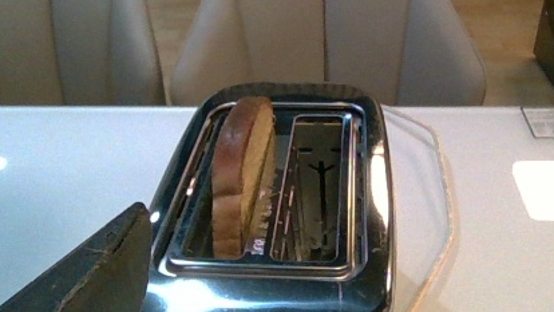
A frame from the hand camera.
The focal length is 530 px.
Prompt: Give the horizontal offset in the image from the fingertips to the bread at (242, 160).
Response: left by 5.7 cm

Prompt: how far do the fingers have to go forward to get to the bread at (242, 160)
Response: around 18.1 cm

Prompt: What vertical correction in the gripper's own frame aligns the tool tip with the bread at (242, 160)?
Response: down by 11.5 cm

